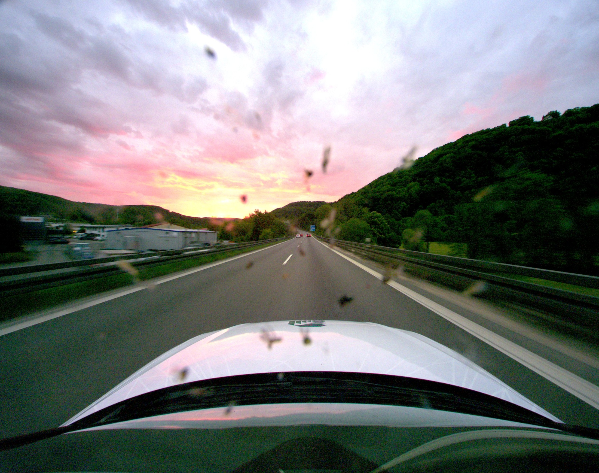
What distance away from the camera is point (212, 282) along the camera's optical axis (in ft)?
25.3

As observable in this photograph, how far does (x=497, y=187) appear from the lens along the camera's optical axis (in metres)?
47.4

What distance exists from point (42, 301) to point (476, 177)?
196ft

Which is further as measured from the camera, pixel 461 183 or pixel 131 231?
pixel 461 183

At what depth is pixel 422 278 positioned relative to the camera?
7924mm

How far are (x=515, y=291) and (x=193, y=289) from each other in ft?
24.7

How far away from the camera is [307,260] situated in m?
13.9

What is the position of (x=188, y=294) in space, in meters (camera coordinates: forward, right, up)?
(6.02, -3.10, -1.58)

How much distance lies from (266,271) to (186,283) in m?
3.30

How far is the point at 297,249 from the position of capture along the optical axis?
24.1m

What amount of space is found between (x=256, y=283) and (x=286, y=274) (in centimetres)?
178

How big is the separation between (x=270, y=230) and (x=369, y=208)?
37.4 meters

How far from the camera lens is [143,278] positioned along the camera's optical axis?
8.04 m

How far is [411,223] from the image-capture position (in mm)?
67656

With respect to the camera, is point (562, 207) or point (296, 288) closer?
point (296, 288)

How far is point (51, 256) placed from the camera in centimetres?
3970

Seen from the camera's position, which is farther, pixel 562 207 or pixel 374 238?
pixel 374 238

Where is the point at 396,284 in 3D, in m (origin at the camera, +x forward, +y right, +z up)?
(6.94, 2.87, -1.51)

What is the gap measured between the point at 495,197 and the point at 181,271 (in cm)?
6170

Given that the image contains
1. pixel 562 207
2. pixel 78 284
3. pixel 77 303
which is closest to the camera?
pixel 77 303

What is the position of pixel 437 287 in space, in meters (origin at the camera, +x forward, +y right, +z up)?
(6.63, 3.95, -1.52)

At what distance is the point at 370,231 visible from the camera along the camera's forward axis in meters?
64.8

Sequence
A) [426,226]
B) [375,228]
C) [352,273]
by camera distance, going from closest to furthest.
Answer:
[352,273] < [426,226] < [375,228]
